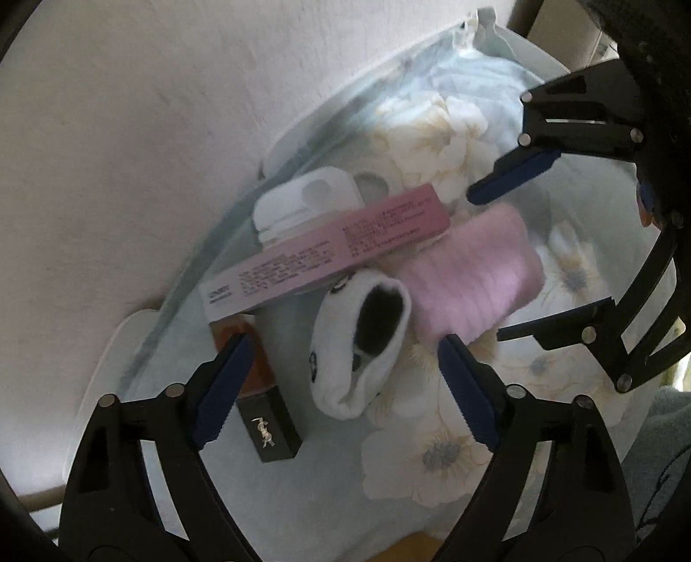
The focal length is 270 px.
Q1. what is distance of the surface at <276, 365> to the camera
Reply in plain English.
A1. Around 5.2 in.

Q2. The surface at <417, 138> closer than the surface at <168, 151>?
A2. nope

Q3. I'd like to know which is nearer the camera: the surface at <162, 229> or the surface at <474, 167>. Reply in plain English.
A3. Closer: the surface at <162, 229>

Q4. Give an estimate of the distance between the surface at <417, 138> and the surface at <168, 151>. Reply in plain English.
A4. Roughly 6.1 in in a straight line.

Q5. Estimate depth: the surface at <335, 443>. Reply in plain English.
A5. Depth: 5.0 in.

